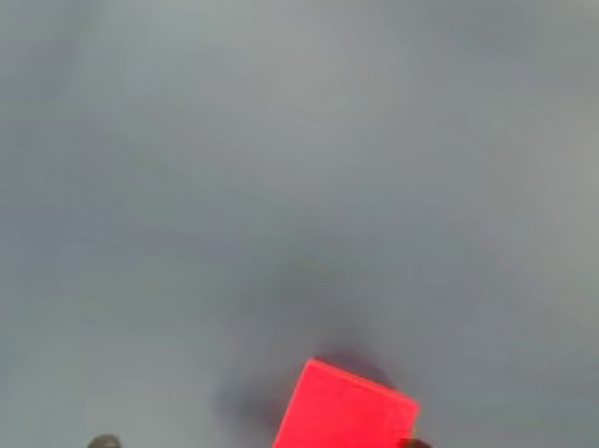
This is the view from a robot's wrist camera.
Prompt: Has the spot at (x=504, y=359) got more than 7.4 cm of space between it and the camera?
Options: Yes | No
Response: Yes

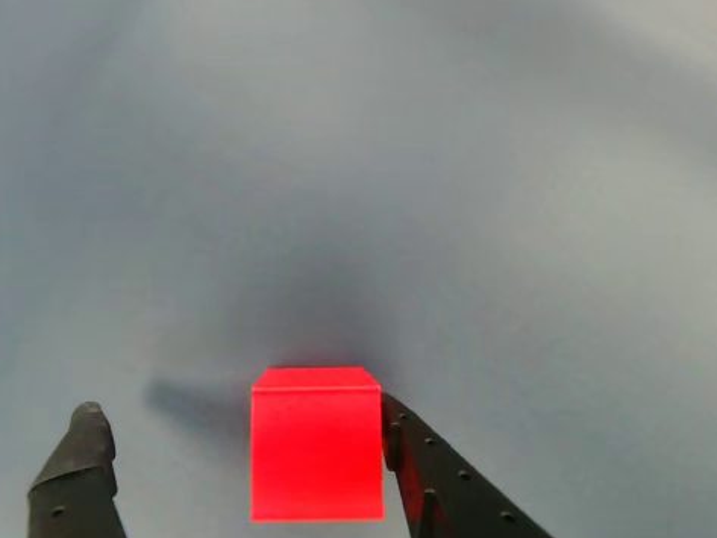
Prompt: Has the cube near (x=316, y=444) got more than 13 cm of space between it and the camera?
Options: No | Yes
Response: No

